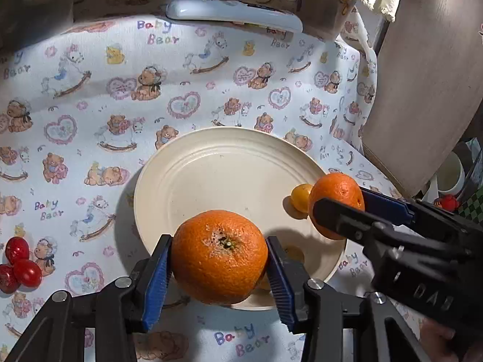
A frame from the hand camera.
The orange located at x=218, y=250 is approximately 4 centimeters in width.
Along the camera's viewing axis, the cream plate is 24 centimeters out.
